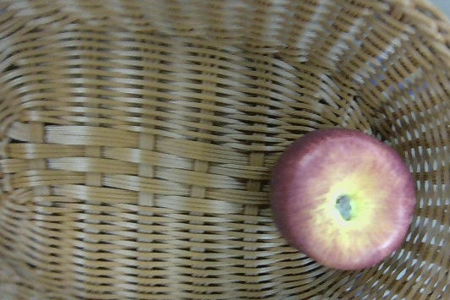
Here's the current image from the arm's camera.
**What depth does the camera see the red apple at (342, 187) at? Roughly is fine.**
20 cm.

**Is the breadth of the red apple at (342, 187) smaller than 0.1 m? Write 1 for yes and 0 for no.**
1

